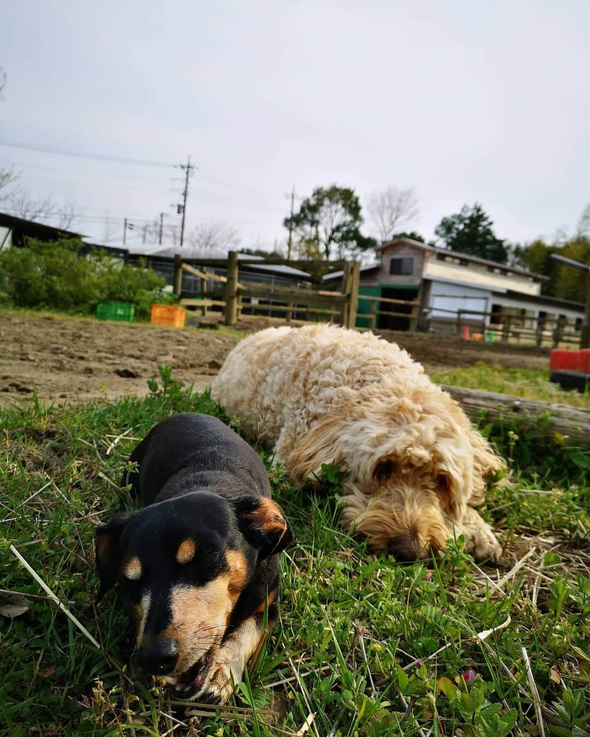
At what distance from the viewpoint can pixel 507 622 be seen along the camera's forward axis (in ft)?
7.50

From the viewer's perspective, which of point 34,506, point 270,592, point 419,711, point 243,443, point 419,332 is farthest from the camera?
point 419,332

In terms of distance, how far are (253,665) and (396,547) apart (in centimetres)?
131

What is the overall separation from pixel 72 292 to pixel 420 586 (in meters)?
15.8

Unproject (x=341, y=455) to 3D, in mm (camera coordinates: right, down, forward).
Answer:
(335, 622, 3582)

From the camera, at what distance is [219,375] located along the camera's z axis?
566cm

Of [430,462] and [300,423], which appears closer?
[430,462]

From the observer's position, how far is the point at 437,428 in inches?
139

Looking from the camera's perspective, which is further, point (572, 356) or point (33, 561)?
point (572, 356)

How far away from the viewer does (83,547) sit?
97.1 inches

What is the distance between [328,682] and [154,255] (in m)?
40.7

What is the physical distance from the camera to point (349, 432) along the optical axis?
11.9 feet

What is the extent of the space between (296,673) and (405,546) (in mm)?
1234

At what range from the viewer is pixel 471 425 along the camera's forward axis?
4301 millimetres

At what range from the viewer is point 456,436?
354 cm

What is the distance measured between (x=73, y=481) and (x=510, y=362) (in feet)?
47.5

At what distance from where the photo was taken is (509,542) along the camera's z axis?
3.36 meters

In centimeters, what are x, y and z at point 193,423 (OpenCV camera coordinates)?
(-65, 35, 318)

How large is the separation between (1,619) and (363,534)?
201cm

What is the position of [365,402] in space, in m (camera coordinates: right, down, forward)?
(0.55, 0.26, 3.90)

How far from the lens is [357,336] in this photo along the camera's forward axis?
495 centimetres

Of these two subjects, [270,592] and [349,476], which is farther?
[349,476]

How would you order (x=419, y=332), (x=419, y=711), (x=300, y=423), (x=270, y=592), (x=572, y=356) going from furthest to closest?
(x=419, y=332), (x=572, y=356), (x=300, y=423), (x=270, y=592), (x=419, y=711)
